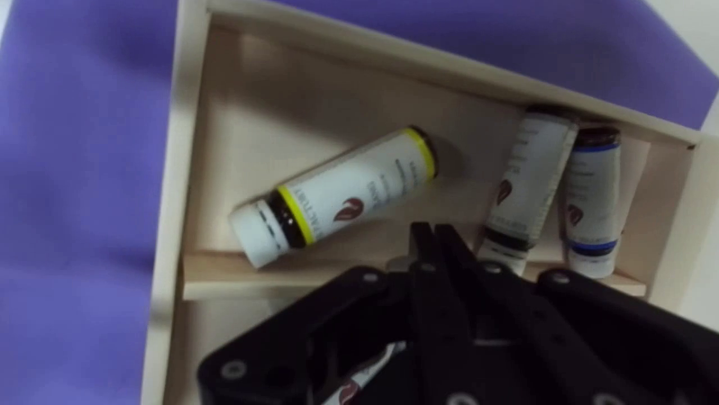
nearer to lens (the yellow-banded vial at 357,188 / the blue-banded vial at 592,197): yellow-banded vial
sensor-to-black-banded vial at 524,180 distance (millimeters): 187
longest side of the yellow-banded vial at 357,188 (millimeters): 82
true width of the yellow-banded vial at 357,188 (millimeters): 25
